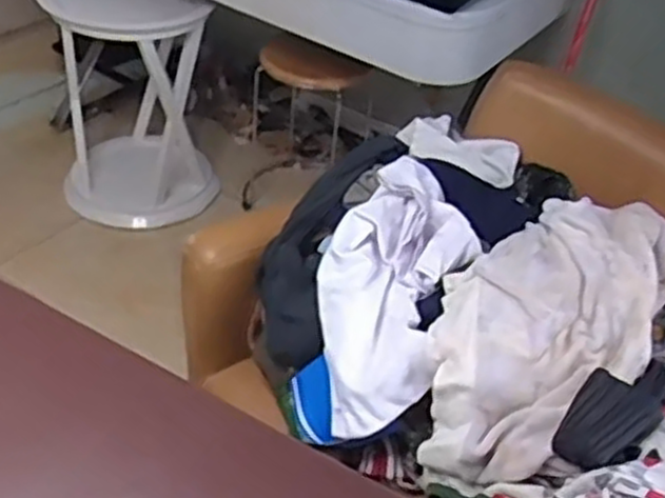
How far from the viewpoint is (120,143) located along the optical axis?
216.9 cm

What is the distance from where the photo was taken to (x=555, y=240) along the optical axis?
3.214 ft

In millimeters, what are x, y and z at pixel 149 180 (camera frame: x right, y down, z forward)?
(-459, -172, 2115)

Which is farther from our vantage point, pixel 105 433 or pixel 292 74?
pixel 292 74

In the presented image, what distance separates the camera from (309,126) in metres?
2.525

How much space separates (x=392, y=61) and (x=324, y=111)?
86.4cm

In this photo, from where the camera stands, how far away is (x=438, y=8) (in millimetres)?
1466

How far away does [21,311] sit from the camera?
80.4 cm

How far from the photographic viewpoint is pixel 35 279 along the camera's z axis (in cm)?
194.8

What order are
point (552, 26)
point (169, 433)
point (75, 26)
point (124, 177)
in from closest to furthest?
point (169, 433) → point (552, 26) → point (75, 26) → point (124, 177)

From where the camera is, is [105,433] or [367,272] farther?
[367,272]

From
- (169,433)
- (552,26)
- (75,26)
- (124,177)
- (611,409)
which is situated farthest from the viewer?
(124,177)

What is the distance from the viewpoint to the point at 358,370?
98.7 cm

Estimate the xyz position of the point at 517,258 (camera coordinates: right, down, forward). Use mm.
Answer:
(224, 11, 992)

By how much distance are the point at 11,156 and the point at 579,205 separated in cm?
164.7

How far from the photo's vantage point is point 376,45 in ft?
5.222

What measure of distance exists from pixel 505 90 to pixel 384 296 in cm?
39.0

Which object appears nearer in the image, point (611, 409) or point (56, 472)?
point (56, 472)

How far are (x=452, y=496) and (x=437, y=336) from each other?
0.185m

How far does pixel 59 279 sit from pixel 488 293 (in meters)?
1.289

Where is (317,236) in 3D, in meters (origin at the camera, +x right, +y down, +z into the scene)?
(-0.020, -0.017, 1.122)

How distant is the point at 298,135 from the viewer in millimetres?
2338

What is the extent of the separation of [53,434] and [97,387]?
2.04 inches
